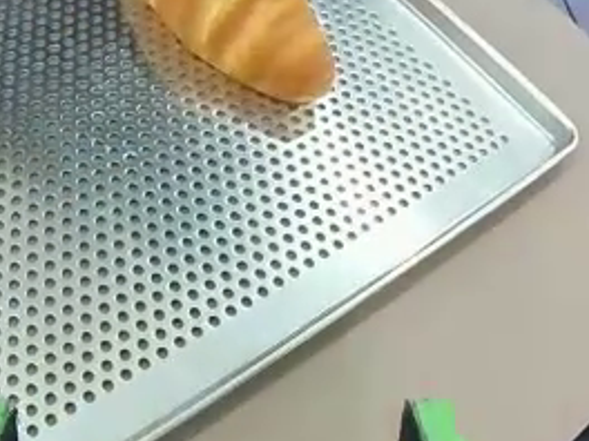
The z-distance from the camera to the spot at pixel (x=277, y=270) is 32.9 centimeters.
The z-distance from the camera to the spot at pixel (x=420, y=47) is 41.9 centimeters.
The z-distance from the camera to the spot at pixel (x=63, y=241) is 31.7 centimeters.
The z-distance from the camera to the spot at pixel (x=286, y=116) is 37.5 centimeters.
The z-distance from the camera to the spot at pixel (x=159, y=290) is 31.4 centimeters.
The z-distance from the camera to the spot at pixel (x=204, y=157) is 35.3 centimeters.
